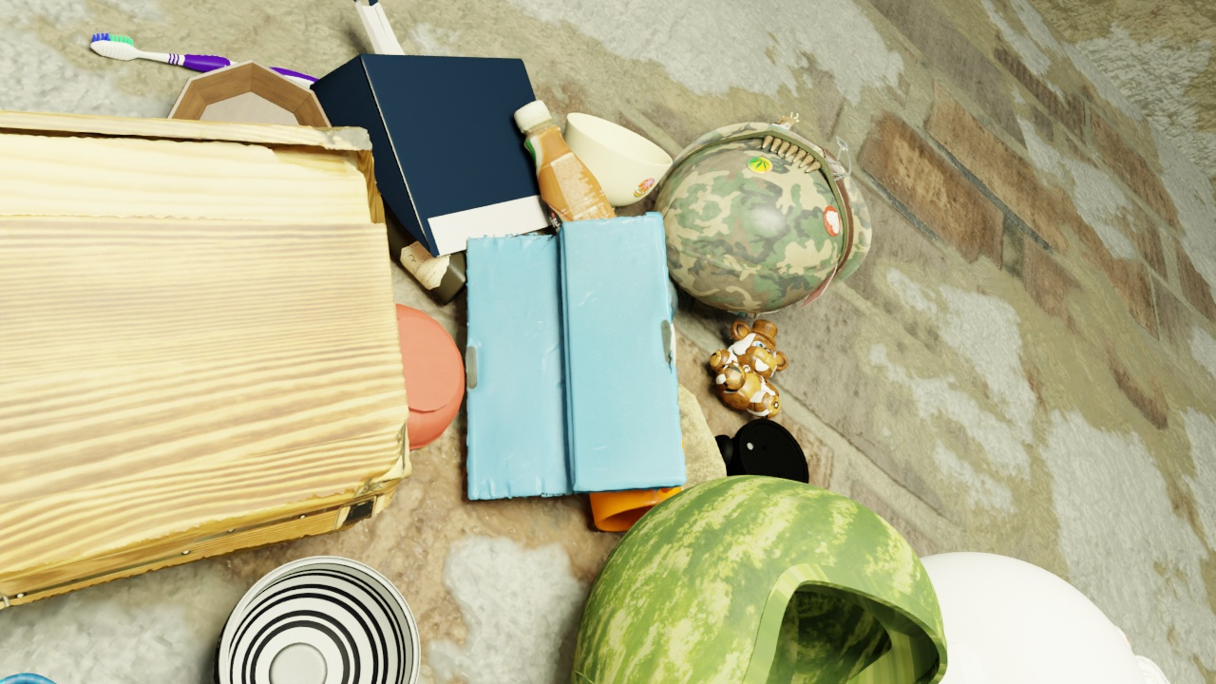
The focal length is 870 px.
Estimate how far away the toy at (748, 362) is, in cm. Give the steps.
Endpoints: (758, 319), (758, 417)
True span ≈ 10.4 cm
Apparent span = 417 - 319 = 98 px
Depth = focal length · true span / apparent span = 870 · 10.4 / 98 = 92.3 cm
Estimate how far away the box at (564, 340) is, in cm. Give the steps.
Endpoints: (576, 222), (576, 493)
True span ≈ 22.0 cm
Apparent span = 493 - 222 = 271 px
Depth = focal length · true span / apparent span = 870 · 22.0 / 271 = 70.6 cm
